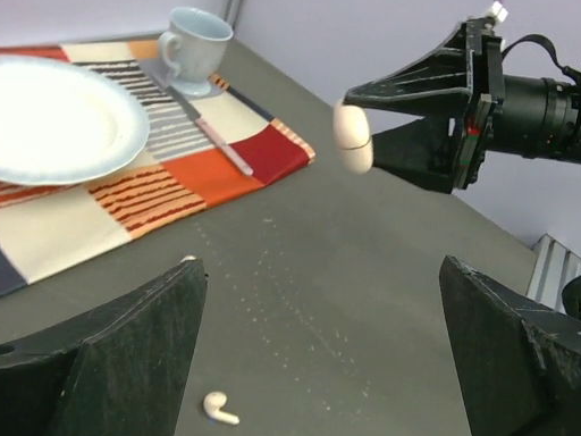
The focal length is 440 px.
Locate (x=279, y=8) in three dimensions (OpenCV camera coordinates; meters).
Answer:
(-0.020, -0.396, 0.834)

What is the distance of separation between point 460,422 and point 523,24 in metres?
0.549

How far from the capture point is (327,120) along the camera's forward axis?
0.742 meters

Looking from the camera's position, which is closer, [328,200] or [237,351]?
[237,351]

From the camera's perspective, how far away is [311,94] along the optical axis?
788 mm

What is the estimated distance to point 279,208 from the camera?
1.778 feet

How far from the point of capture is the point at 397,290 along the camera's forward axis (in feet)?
1.683

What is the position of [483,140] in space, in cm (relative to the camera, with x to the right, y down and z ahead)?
(13.1, -5.3, 29.1)

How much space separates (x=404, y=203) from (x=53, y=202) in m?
0.446

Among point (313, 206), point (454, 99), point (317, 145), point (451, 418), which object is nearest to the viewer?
point (454, 99)

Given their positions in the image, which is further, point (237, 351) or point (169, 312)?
point (237, 351)

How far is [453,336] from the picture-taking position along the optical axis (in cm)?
13.0

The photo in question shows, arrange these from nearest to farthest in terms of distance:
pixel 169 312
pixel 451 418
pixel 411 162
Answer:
pixel 169 312, pixel 411 162, pixel 451 418

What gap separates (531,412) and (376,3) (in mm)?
765

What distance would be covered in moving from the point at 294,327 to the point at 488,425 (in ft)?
1.093

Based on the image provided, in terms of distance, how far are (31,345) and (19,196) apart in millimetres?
400

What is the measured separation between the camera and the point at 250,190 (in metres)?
0.539

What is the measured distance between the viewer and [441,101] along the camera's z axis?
0.905 feet

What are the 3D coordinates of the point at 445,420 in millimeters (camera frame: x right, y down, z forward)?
(147, 192, 411)

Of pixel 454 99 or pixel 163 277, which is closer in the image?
pixel 163 277

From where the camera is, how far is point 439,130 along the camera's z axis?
0.349m

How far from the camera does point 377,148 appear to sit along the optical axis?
0.336 meters

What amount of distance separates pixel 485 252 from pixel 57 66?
606 millimetres
